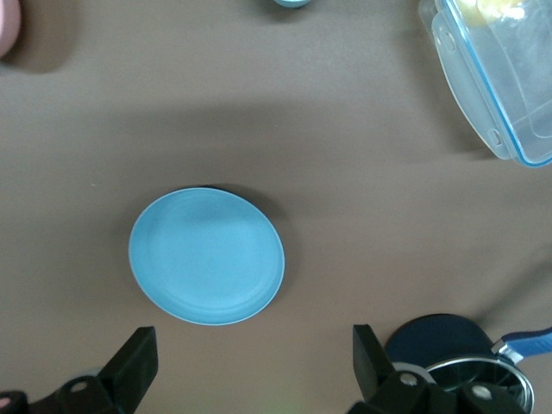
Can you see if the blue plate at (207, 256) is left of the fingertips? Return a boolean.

True

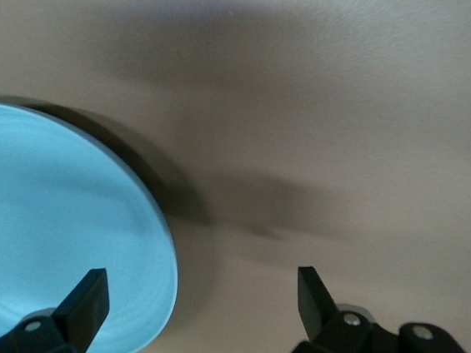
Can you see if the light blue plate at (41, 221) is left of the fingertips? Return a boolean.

True

